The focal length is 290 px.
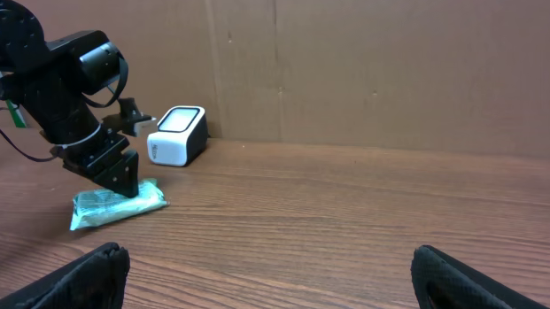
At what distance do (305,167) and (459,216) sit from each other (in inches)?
9.98

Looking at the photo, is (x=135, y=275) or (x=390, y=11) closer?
(x=135, y=275)

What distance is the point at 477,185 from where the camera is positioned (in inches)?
18.09

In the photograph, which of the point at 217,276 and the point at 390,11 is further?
the point at 390,11

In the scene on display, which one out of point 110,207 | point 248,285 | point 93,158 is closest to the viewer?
point 248,285

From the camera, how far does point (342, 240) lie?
0.363 metres

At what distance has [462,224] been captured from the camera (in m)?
0.379

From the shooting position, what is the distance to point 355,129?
23.81 inches

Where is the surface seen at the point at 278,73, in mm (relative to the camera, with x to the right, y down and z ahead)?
(7, -170, 598)

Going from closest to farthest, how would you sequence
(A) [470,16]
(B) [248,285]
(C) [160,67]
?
(B) [248,285]
(A) [470,16]
(C) [160,67]

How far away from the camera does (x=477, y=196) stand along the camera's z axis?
1.419 feet

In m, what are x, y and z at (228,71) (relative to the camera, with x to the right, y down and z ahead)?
(-0.103, -0.181, 0.626)

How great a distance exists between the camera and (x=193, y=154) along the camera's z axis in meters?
0.589

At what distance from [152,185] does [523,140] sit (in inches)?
26.33

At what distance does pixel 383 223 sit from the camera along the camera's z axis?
0.388 meters

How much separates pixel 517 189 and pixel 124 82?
2.010ft

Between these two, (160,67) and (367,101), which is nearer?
(367,101)

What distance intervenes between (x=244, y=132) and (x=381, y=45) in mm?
343

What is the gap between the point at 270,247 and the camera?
1.172ft

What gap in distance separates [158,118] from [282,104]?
33.1 centimetres

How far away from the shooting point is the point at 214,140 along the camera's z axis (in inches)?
27.19

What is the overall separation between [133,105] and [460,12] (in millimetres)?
552

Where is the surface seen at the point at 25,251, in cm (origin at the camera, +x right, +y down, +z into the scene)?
(-32.6, 12.6, 37.2)
